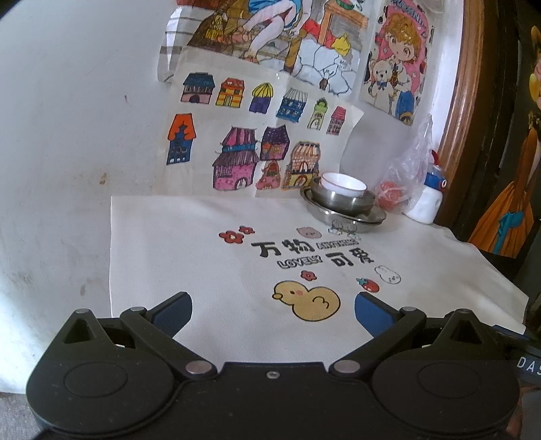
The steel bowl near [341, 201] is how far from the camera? 42.0 cm
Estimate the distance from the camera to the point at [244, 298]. 23.0 cm
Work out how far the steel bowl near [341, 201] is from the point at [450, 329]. 36.6 cm
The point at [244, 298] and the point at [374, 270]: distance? 19.8 cm
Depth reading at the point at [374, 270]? 33.3 cm
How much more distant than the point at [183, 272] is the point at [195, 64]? 5.5 cm
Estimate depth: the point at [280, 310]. 22.8 cm
